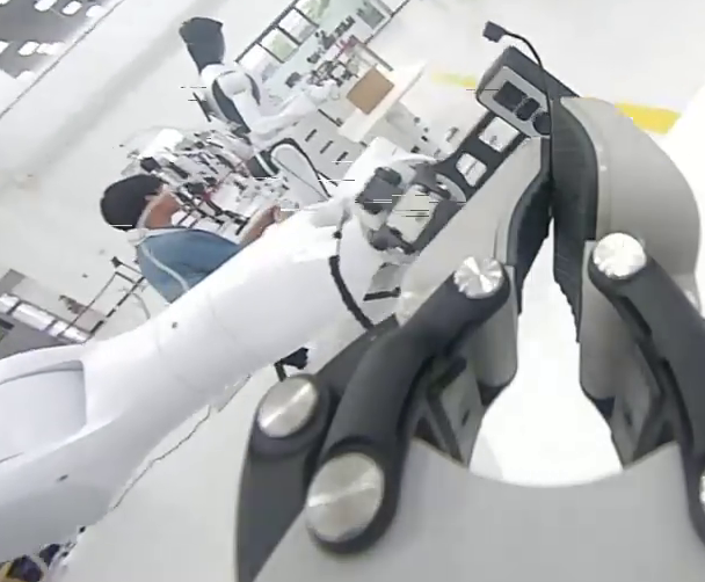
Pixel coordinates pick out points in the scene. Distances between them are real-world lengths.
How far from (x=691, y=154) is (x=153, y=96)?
6.634 meters

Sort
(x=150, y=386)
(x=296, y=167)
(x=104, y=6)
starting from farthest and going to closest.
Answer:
(x=104, y=6)
(x=296, y=167)
(x=150, y=386)

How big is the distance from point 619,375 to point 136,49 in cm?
701.3

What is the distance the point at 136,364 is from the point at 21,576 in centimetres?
453.8

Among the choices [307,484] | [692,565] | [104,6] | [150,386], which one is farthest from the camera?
[104,6]

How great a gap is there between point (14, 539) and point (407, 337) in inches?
19.86

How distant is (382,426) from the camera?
0.075m

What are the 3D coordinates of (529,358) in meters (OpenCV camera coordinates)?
(0.186, 0.077, 0.572)

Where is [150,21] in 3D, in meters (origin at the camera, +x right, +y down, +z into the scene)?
(-2.137, -2.906, 6.087)

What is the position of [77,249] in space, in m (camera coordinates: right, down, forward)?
(-2.643, -0.584, 6.798)

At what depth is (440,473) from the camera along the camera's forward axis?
71 millimetres

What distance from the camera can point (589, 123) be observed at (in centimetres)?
9.2

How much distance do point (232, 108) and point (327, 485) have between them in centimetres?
283.9

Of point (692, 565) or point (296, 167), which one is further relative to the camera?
point (296, 167)

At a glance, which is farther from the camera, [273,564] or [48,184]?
[48,184]

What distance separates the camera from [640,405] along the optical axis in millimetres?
76

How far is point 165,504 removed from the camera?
3651 mm

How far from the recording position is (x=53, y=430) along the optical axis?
0.508m

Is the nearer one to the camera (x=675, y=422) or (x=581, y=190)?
(x=675, y=422)

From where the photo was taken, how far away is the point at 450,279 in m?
0.088

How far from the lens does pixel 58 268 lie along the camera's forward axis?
6.825m

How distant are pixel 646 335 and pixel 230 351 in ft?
1.439

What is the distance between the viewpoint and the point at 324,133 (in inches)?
136.61
